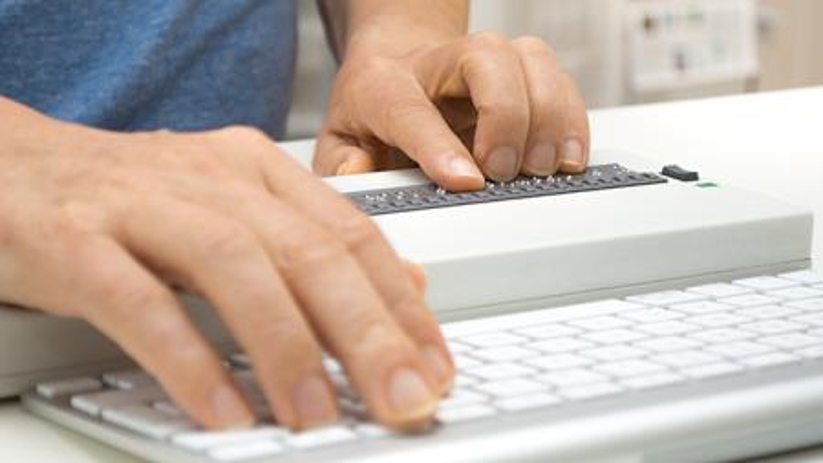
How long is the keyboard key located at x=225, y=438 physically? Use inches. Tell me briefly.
Best guess, 1.1 inches.
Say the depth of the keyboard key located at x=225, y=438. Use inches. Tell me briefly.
About 22.0 inches.
